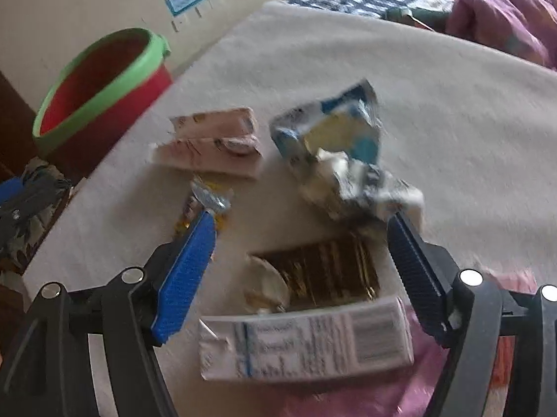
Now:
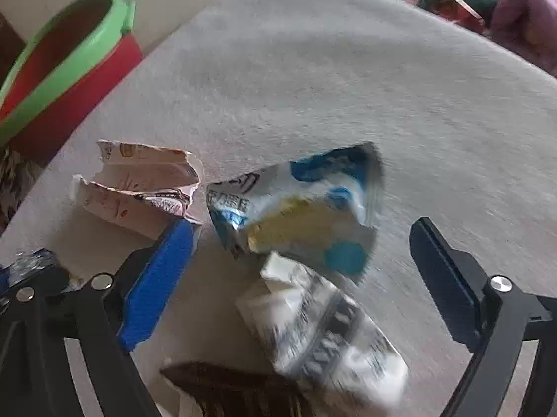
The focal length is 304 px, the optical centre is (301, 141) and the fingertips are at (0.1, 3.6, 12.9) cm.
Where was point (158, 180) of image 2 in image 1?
[225, 134]
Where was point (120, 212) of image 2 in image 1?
[194, 161]
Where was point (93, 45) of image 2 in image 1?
[144, 62]
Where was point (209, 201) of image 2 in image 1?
[273, 129]
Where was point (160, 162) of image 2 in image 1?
[227, 120]
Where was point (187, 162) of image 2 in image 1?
[249, 116]
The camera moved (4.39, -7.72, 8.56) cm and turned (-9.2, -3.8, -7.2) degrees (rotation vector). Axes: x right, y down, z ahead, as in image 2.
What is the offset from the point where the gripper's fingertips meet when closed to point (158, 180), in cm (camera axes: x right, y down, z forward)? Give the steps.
Match in image 1: (225, 134)
Lens distortion: noticeable, but triangulation still works here
With the camera's turn undone = (225, 134) rotated by (9.2, 3.8, 7.2) degrees = (249, 77)
Parallax in y = 77 - 180 = -103 px
Pixels from centre = 77 - 141 = -64 px
Depth = (focal length * move down - pixels from centre * move ahead) / parallax = (304 * (-7.72) - (-64) * 8.56) / (-103) = (-2346.88 - (-547.84)) / (-103) = -1799.04 / (-103) = 17.5 cm
Right of the camera ~ -9.0 cm
Down from the camera ~ 2.5 cm
Offset = (right, down, depth) - fingertips = (-9.0, 2.5, 17.5) - (0.1, 3.6, 12.9) = (-9.1, -1.1, 4.6) cm
Would closing now pinch that exact spot? no
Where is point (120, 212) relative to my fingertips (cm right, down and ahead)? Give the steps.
Match in image 1: (194, 161)
Lens distortion: too large to triangulate
Estimated depth ~ 16.4 cm
Right of the camera ~ -11.5 cm
Down from the camera ~ 4.6 cm
Offset = (right, down, depth) - fingertips = (-11.5, 4.6, 16.4) - (0.1, 3.6, 12.9) = (-11.6, 1.0, 3.5) cm
Would closing now pinch that exact spot? no
